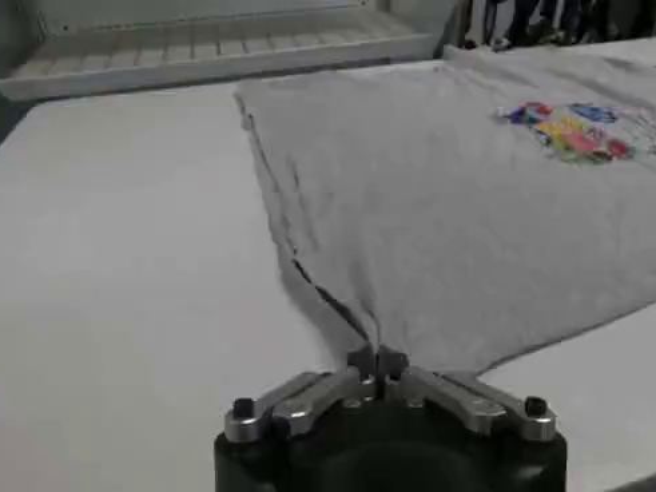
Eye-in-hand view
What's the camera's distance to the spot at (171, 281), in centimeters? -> 29.9 cm
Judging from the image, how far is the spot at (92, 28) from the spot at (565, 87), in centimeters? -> 115.9 cm
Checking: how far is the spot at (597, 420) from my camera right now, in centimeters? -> 20.6 cm
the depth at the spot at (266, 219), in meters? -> 0.351 m
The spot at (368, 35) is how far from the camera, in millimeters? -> 1062 mm
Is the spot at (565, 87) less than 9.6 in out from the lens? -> no
